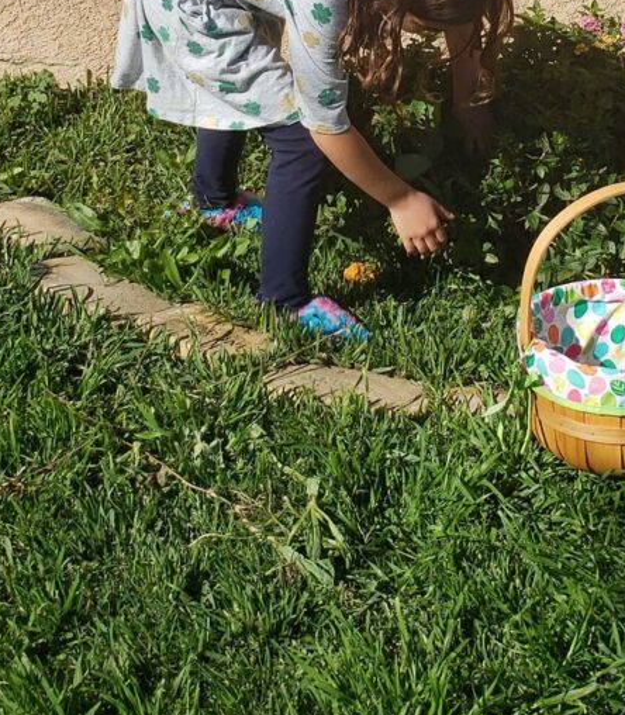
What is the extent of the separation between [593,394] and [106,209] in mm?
1920

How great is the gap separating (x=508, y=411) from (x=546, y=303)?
0.27m

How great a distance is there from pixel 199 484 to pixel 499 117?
4.79 ft

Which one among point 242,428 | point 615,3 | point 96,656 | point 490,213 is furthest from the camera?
point 615,3

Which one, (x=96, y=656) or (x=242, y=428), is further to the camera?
(x=242, y=428)

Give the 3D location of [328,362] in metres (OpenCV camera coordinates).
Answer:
(0.04, 0.01, 3.34)

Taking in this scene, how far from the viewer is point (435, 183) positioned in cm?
366

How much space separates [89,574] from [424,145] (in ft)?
5.44

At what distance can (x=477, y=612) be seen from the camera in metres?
2.50

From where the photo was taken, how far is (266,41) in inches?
145

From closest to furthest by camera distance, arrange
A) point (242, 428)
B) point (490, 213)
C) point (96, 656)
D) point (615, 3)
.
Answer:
point (96, 656) < point (242, 428) < point (490, 213) < point (615, 3)

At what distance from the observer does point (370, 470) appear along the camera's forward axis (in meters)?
2.84

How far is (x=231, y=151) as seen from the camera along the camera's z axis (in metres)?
3.87

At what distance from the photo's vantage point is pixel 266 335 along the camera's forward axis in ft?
11.3

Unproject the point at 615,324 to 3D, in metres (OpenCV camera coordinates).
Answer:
(0.70, -0.08, 3.09)

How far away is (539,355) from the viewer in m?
2.72

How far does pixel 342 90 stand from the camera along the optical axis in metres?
3.20

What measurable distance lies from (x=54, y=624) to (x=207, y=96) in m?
1.68

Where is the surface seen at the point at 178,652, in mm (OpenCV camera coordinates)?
(-244, 535, 2429)

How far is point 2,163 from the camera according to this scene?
4.41m

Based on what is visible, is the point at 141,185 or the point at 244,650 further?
the point at 141,185

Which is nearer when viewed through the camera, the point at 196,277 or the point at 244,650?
the point at 244,650

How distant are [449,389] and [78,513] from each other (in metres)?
0.96
